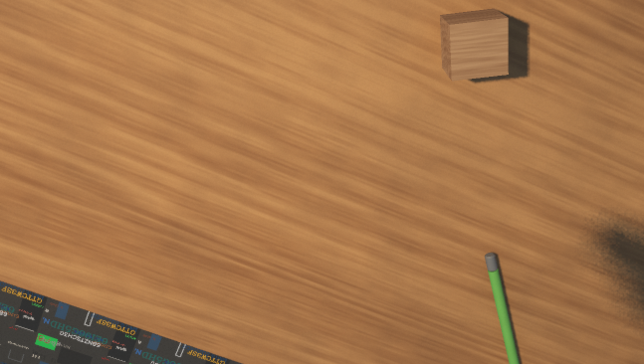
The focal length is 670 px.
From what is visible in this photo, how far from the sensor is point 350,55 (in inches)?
15.75

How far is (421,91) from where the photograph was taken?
0.41 meters

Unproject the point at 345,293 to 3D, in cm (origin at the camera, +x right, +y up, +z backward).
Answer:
(1.6, -7.7, -46.6)

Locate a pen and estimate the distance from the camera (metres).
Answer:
[504, 317], 0.466 metres

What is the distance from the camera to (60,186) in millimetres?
432

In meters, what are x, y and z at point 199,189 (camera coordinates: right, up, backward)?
(-0.079, -0.005, -0.433)

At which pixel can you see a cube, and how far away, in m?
[475, 44], 0.367 m

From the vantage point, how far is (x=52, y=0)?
0.39m

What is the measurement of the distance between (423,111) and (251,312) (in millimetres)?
184

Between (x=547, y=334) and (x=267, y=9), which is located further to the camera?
(x=547, y=334)

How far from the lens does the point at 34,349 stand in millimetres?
1340

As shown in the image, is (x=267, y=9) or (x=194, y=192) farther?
(x=194, y=192)

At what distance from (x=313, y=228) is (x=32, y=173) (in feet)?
0.60

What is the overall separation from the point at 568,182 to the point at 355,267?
148 mm

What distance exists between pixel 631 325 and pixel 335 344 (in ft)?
0.68

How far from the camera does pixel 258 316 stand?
472 millimetres

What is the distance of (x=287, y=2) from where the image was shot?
38.8cm

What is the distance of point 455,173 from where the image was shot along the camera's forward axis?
16.96 inches
